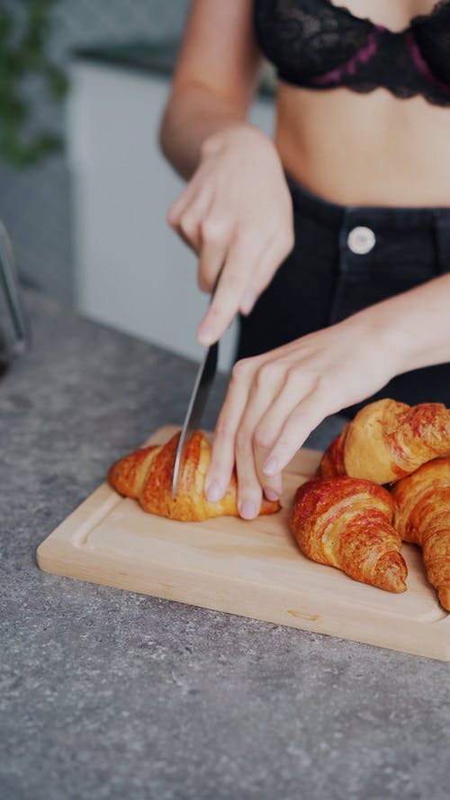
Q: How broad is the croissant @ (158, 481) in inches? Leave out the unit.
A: 2.7
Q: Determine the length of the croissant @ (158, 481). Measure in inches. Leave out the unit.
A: 5.1
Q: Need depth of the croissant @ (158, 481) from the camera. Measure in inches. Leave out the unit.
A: 41.8
